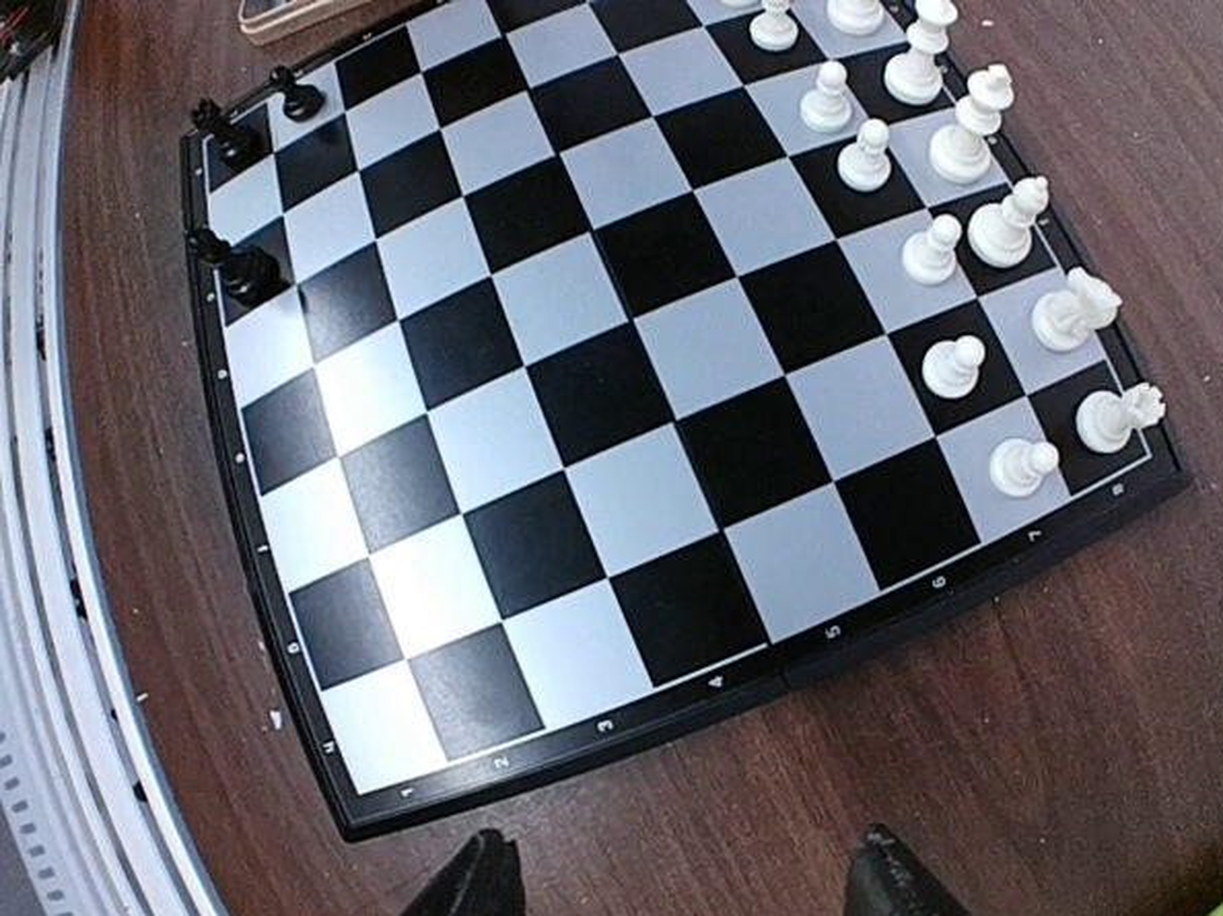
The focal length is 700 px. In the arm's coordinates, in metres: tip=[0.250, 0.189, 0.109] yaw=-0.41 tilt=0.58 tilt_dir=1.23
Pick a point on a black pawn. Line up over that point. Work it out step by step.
Black pawn: at (303, 101)
Spot straight below the gripper: (697, 737)
Offset right in the image ≈ -0.136 m
Offset up in the image ≈ 0.216 m
Image right, in the arm's axes = (cos(yaw), sin(yaw)) = (cos(-0.41), sin(-0.41)) = (0.917, -0.399)
Image up, in the arm's axes = (-sin(yaw), cos(yaw)) = (0.399, 0.917)
Move = offset right × image right + offset up × image up = -0.136 × (0.917, -0.399) + 0.216 × (0.399, 0.917) = (-0.039, 0.252) m
Goal = tip + move = (0.250, 0.189) + (-0.039, 0.252) = (0.211, 0.441) m
Distance to move = √((-0.039)² + 0.252²) = 0.255 m
Lined up before the move (within 0.02 m)? 0.255 ≥ 0.02, so no
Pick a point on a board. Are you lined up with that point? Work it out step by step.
Board: at (591, 462)
Spot straight below the gripper: (697, 737)
Offset right in the image ≈ -0.026 m
Offset up in the image ≈ 0.077 m
Image right, in the arm's axes = (cos(yaw), sin(yaw)) = (cos(-0.41), sin(-0.41)) = (0.917, -0.399)
Image up, in the arm's axes = (-sin(yaw), cos(yaw)) = (0.399, 0.917)
Move = offset right × image right + offset up × image up = -0.026 × (0.917, -0.399) + 0.077 × (0.399, 0.917) = (0.007, 0.081) m
Goal = tip + move = (0.250, 0.189) + (0.007, 0.081) = (0.257, 0.270) m
Distance to move = √(0.007² + 0.081²) = 0.081 m
Lined up (within 0.02 m)? 0.081 ≥ 0.02, so no
